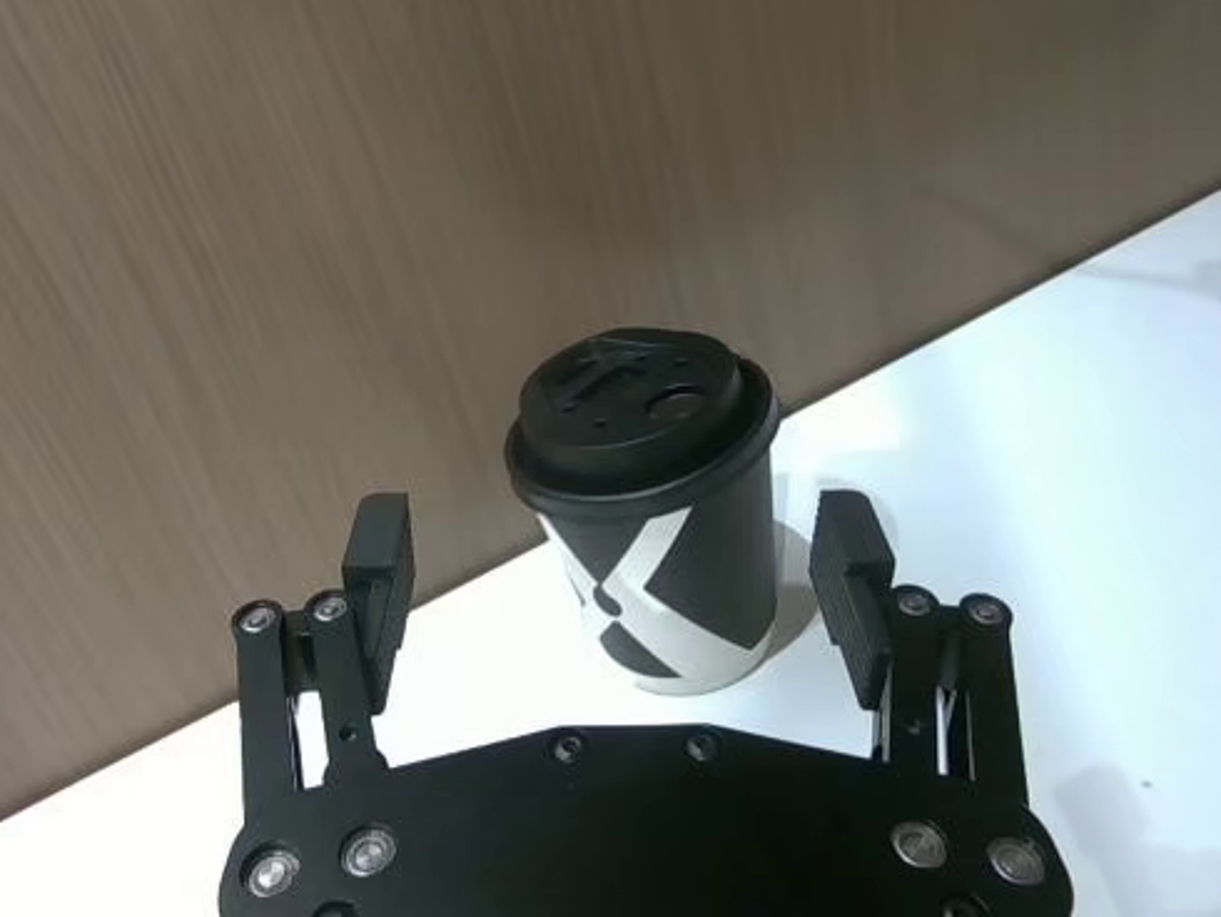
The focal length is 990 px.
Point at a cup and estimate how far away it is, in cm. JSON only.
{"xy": [644, 429], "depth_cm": 29.2}
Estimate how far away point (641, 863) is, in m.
0.12
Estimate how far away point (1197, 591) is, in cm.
32.1
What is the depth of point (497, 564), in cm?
43.1
